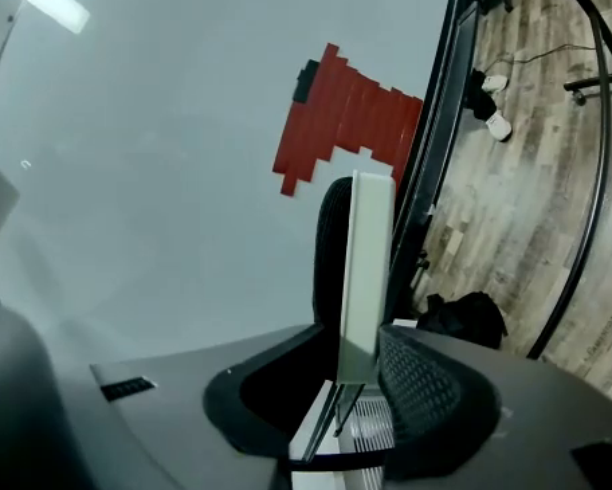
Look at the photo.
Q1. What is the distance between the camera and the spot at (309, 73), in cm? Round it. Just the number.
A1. 12

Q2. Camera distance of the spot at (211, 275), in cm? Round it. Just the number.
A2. 17

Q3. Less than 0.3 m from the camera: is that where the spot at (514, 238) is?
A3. No

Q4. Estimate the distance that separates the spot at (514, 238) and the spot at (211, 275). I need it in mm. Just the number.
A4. 1025

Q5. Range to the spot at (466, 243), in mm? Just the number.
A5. 858

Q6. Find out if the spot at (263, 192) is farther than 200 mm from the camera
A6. No

